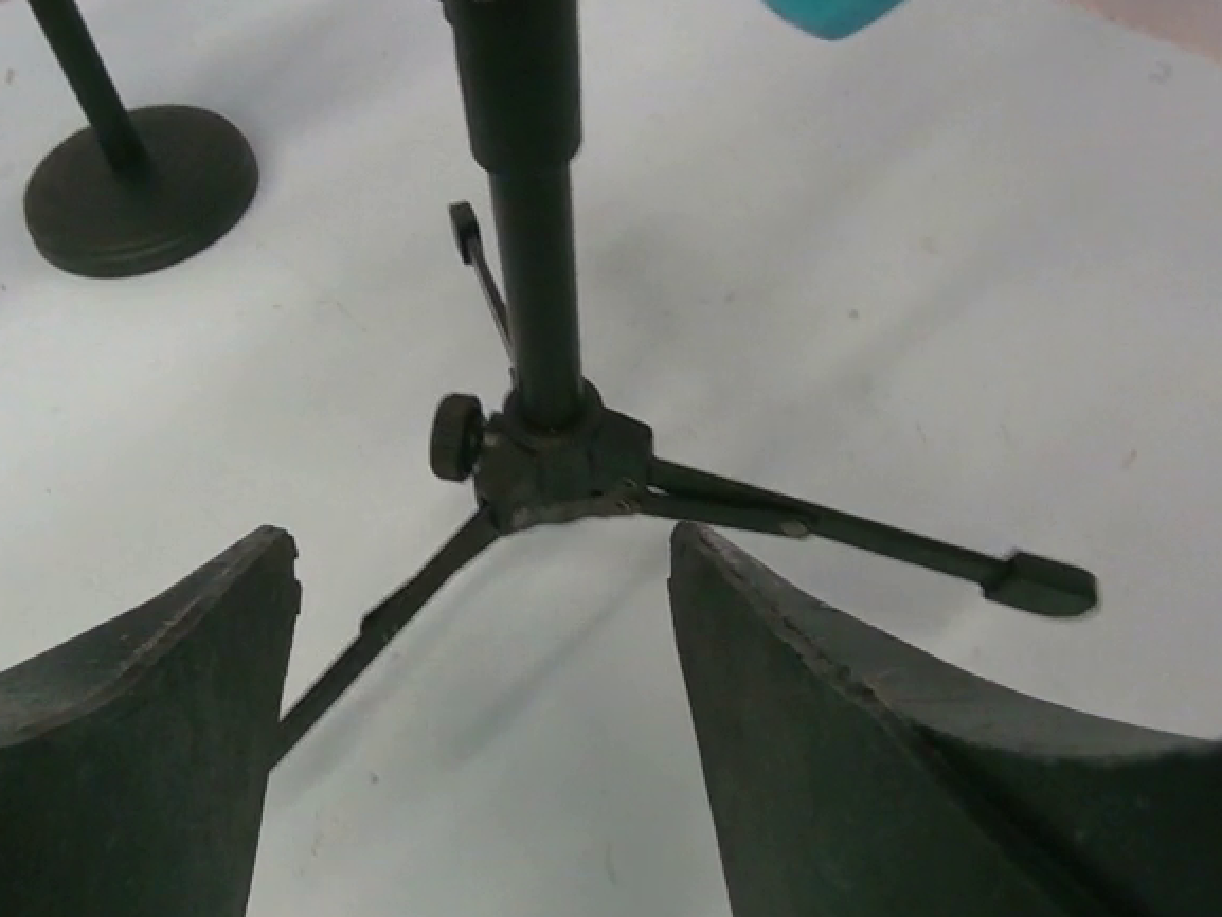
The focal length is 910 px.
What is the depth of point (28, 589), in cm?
31.8
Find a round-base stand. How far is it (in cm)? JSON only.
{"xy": [117, 223], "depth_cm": 40.7}
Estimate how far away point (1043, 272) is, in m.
0.358
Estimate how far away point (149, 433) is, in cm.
35.4
